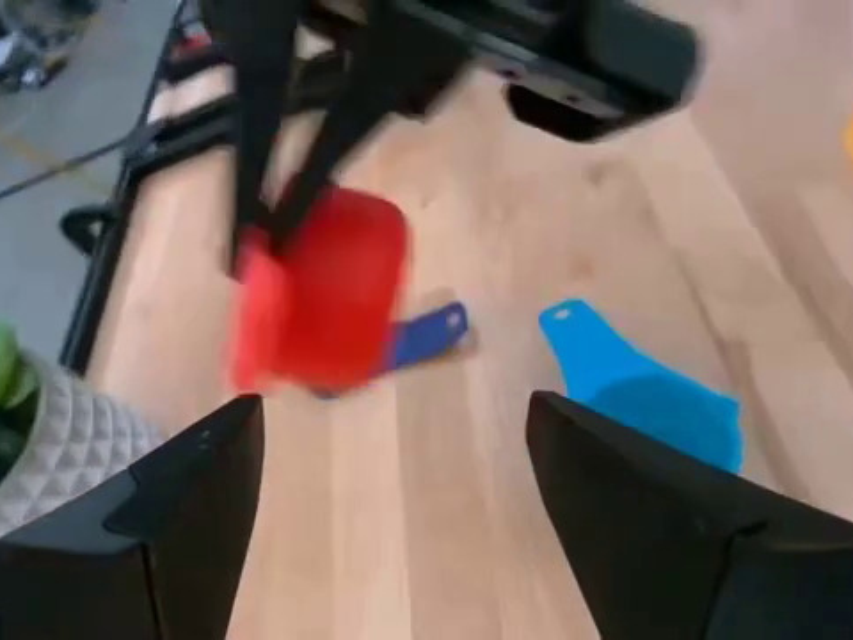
If someone crossed the blue measuring cup seen at <617, 381> over to the gripper's opposite side, would it move left or right as seen by the camera?
Left.
Suppose you skip the blue measuring cup seen at <617, 381> except when it is farther from the camera than the red measuring cup seen at <317, 290>. Do you skip the blue measuring cup seen at <617, 381>?
No.
If a portrait-mode effect kept the foreground crisp and blurred the background, which of the red measuring cup seen at <317, 290> or the blue measuring cup seen at <617, 381> would end up sharper?
The red measuring cup.
Which horizontal direction in the image must a gripper holding the blue measuring cup seen at <617, 381> go to deliver it to the red measuring cup seen at <317, 290>, left or right?
Left.
